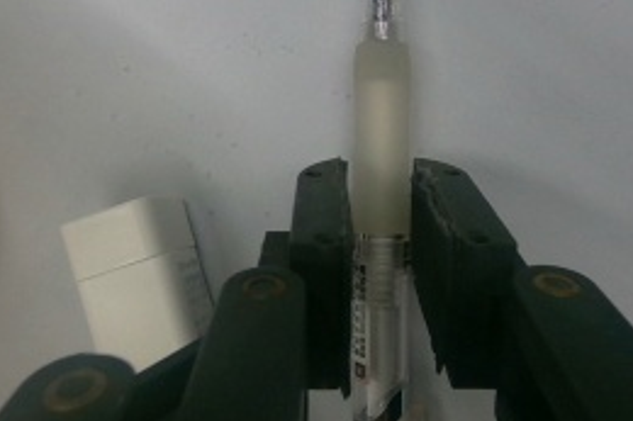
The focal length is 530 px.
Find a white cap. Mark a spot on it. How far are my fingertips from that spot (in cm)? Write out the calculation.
Where the fingertips would meet: at (372, 202), depth ≈ 11.2 cm
White cap: at (142, 283), depth ≈ 9.8 cm
Forward = object depth − fingertip depth = 9.8 − 11.2 = -1.4 cm
Right of the fingertips ≈ -4.4 cm
Down from the fingertips ≈ 1.4 cm
Total distance = √(forward² + right² + down²) = √((-1.4)² + (-4.4)² + 1.4²) = 4.8 cm
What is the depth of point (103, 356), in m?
0.060
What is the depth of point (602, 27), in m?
0.106
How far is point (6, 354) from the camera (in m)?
0.122
